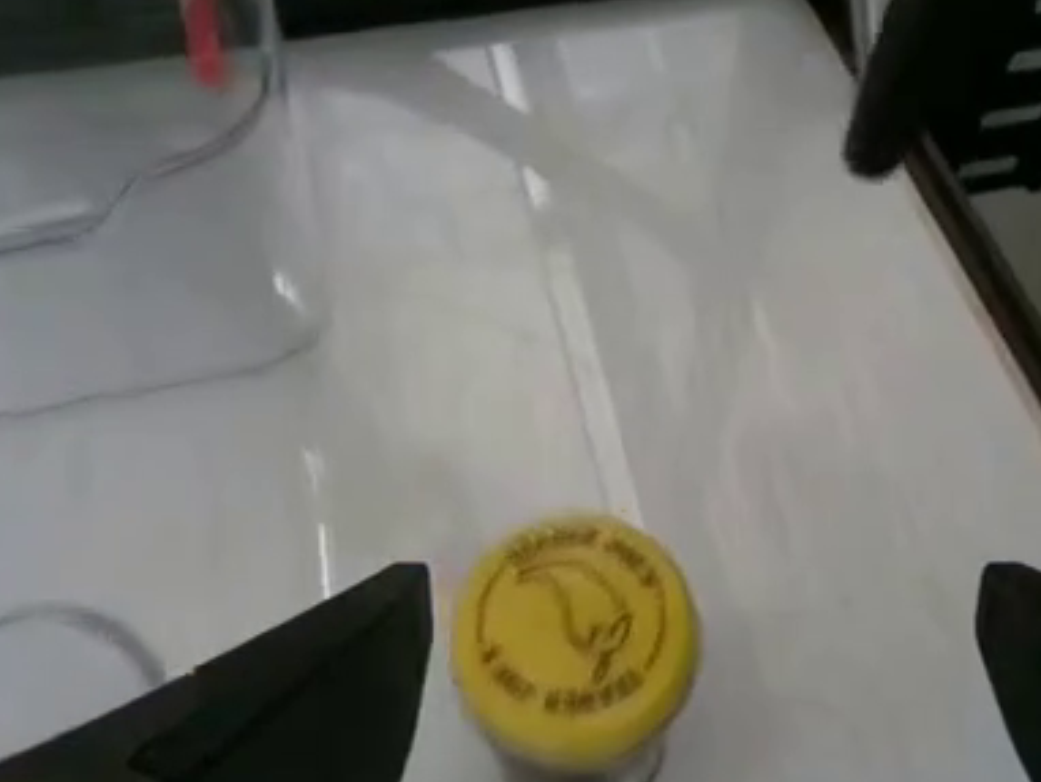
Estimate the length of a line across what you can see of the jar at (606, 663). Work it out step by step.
True size ≈ 4.6 cm
Edge pixels: (458, 693), (699, 645)
Size in pixels = √((699 − 458)² + (693 − 645)²) = 246 px
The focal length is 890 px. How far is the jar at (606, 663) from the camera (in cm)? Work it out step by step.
Depth = focal length × true size ÷ size in pixels = 890 × 4.6 ÷ 246 = 16.6 cm
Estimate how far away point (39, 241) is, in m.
0.350
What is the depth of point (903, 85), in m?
0.086
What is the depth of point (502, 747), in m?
0.164
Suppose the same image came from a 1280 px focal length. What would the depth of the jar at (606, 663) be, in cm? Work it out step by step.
Depth = focal length × true size ÷ size in pixels = 1280 × 4.6 ÷ 246 = 23.9 cm
